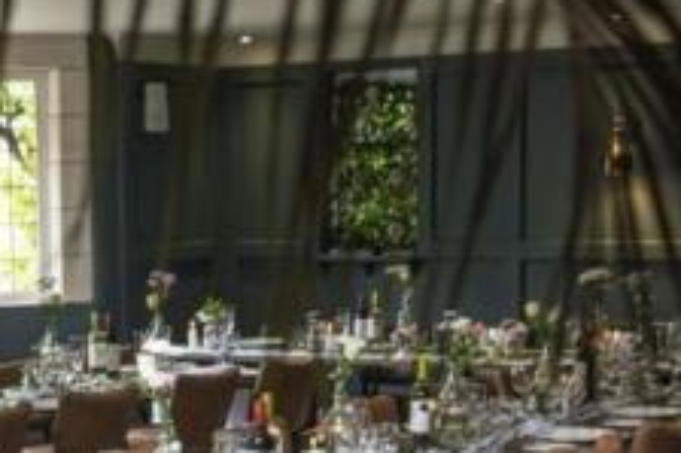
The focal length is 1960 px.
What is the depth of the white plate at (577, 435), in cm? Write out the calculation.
Edge pixels: (544, 432), (611, 435)
Actual span: about 25.9 cm
Apparent span = sqrt((611 - 544)^2 + (435 - 432)^2) = 67 px
Depth = focal length * actual span / apparent span = 1960 * 25.9 / 67 = 757.7 cm
